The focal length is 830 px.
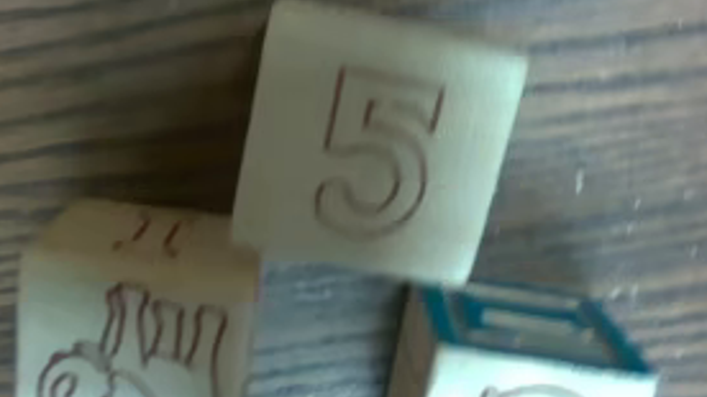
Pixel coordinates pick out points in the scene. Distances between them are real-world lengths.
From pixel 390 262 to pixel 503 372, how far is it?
2.1 centimetres

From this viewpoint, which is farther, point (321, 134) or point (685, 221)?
point (685, 221)

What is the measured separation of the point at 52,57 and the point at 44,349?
0.046 meters

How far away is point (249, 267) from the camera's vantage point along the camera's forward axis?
109 millimetres

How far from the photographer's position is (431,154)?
10.0 centimetres

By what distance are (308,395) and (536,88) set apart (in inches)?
2.43

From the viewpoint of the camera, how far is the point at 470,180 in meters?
0.101

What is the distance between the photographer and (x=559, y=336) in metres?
0.117

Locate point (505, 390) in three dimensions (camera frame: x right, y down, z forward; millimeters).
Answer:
(19, 25, 108)

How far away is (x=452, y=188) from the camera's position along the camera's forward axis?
101 millimetres

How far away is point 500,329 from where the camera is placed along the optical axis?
116 millimetres

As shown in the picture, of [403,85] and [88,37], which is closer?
[403,85]

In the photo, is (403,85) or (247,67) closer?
(403,85)

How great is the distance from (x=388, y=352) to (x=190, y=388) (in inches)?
1.67

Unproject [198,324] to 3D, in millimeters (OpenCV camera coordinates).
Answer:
(-20, 16, 104)

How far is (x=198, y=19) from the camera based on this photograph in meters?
0.124

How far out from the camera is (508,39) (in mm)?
127

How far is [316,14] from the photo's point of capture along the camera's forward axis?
0.097 meters

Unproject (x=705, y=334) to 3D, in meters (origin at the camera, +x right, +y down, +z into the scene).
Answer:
(0.057, 0.022, 0.140)

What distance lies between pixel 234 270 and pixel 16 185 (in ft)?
0.148

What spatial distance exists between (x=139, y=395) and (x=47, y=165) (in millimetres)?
44
